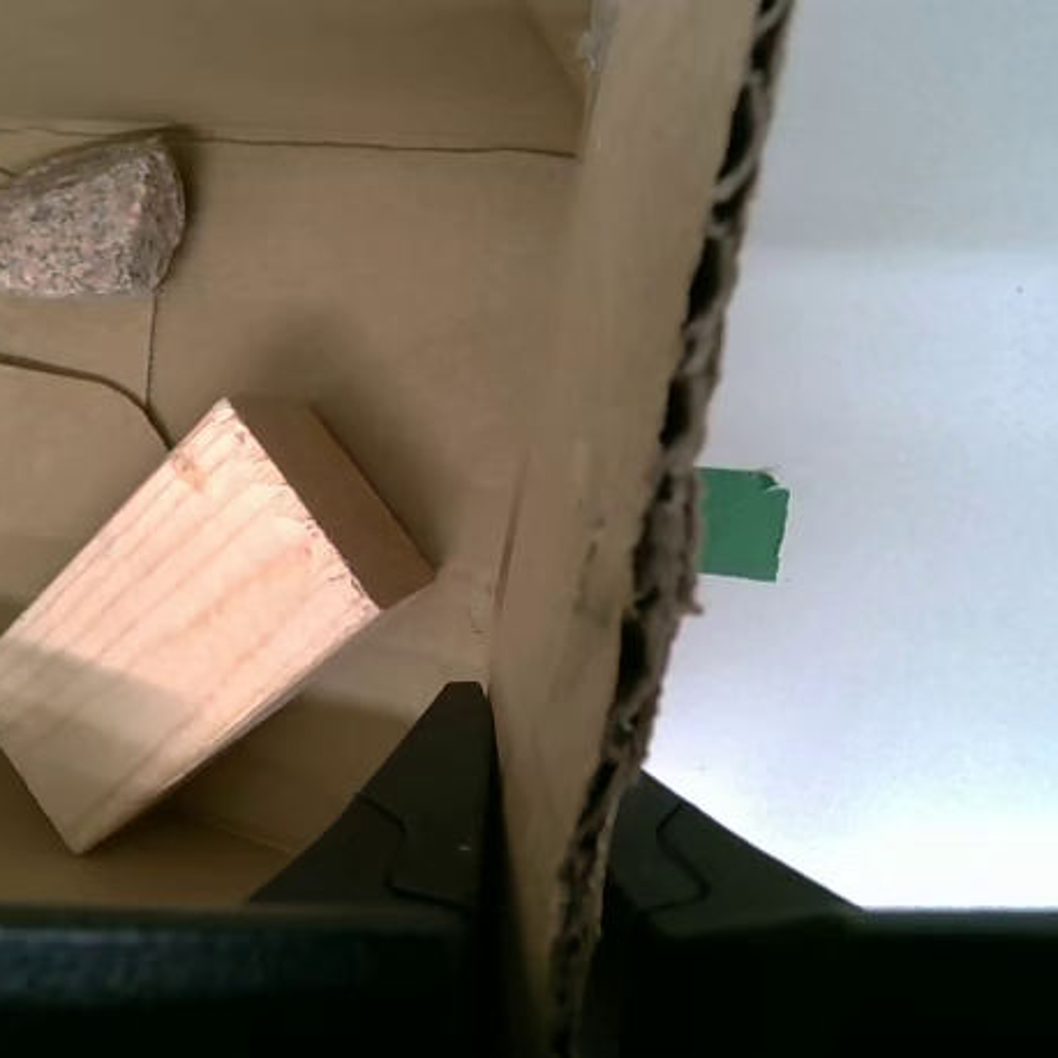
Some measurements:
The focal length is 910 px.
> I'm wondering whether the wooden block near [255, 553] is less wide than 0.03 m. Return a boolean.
false
